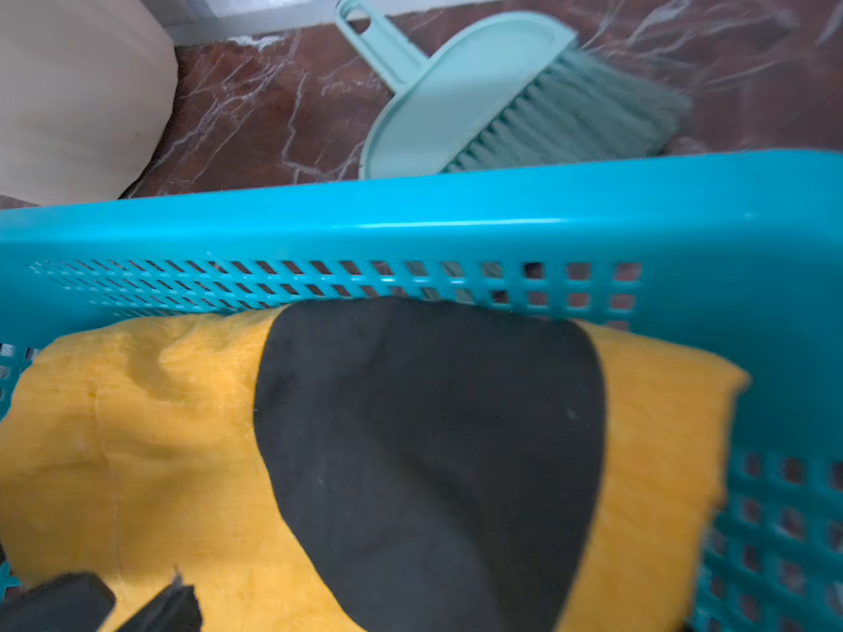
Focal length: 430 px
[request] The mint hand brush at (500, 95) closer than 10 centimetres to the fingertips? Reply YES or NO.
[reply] NO
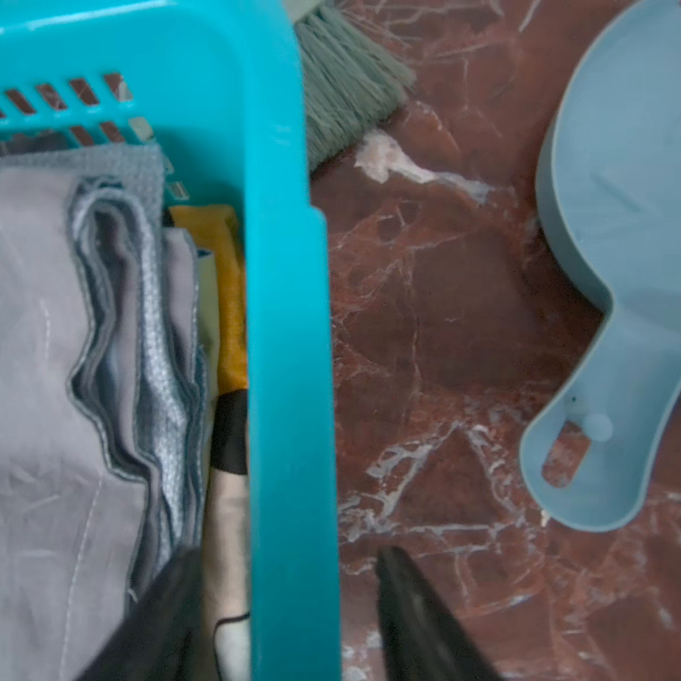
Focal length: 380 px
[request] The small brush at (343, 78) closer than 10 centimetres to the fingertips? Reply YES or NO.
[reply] NO
